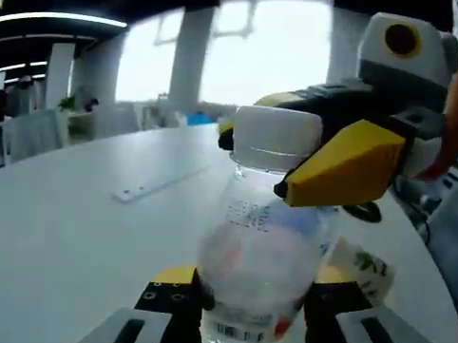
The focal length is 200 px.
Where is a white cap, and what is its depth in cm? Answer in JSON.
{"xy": [275, 139], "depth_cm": 6.4}
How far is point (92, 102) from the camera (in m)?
2.343
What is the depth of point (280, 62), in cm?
224.3
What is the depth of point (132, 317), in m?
0.054
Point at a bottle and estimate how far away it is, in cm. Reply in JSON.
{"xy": [263, 246], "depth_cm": 7.4}
